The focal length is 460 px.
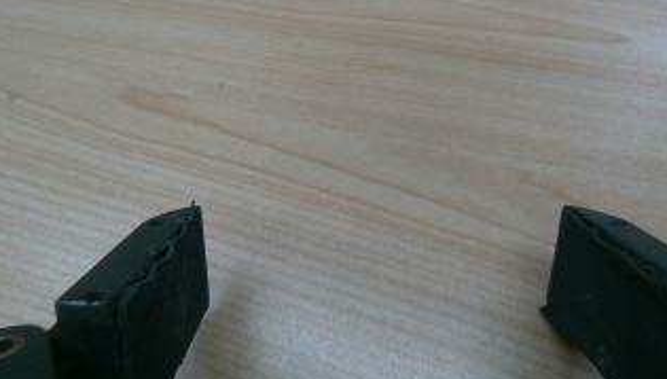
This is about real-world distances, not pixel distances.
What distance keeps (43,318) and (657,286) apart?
12.2cm

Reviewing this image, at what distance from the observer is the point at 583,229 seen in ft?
0.25

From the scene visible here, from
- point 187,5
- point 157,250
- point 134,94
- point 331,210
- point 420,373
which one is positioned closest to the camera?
point 157,250

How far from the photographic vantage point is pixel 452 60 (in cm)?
14.1

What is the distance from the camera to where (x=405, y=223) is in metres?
0.11

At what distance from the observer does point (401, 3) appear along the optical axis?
15.6cm

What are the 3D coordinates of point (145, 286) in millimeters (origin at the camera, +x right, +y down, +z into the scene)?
(-27, 14, 66)

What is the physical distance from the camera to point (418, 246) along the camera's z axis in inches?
4.36

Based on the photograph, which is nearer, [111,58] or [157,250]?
[157,250]

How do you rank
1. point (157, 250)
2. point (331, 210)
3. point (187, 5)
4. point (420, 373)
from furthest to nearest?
point (187, 5) → point (331, 210) → point (420, 373) → point (157, 250)

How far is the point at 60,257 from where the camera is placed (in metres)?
0.12

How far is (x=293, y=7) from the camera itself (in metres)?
0.16

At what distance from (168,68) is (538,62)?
0.374 ft

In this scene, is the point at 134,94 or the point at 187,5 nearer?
the point at 134,94

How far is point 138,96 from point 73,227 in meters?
0.04

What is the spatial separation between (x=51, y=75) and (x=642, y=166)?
0.17m

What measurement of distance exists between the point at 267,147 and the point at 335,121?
2.0 cm

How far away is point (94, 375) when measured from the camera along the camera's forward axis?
6.1 centimetres

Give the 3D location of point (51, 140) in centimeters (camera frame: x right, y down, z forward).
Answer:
(-8.1, -1.4, 13.4)

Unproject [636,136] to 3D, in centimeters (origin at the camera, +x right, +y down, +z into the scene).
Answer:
(8.2, -1.4, 12.3)

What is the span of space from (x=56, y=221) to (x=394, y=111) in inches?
3.77

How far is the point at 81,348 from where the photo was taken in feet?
0.20

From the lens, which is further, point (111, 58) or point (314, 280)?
point (111, 58)
